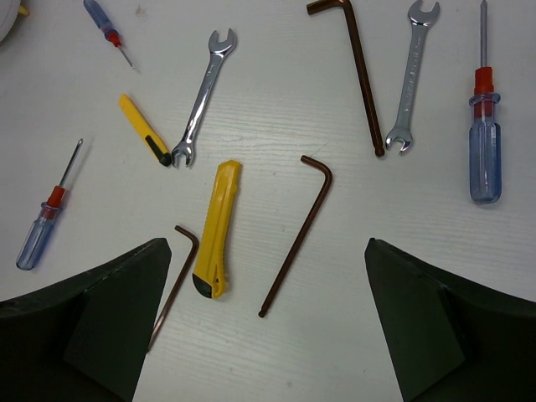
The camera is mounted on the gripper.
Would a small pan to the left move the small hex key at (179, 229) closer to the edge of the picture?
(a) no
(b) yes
a
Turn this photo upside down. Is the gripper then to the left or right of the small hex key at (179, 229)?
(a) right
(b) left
b
